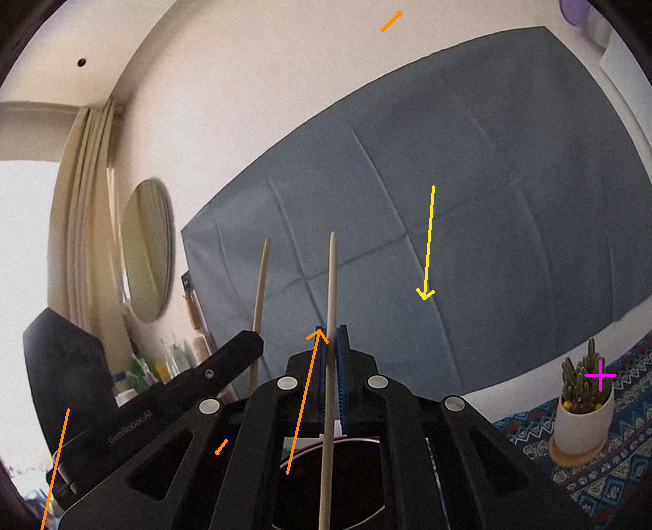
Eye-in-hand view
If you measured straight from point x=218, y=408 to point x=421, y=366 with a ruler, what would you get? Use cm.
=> 39.7 centimeters.
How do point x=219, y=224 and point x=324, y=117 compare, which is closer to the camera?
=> Point x=324, y=117.
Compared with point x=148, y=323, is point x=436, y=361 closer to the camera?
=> Yes.
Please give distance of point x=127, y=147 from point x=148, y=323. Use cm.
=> 101.6 centimeters.
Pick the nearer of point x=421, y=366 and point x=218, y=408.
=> Point x=218, y=408.
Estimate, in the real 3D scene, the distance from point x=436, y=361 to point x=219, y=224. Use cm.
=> 57.4 centimeters.
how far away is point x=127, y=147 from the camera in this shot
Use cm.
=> 97.3 centimeters.
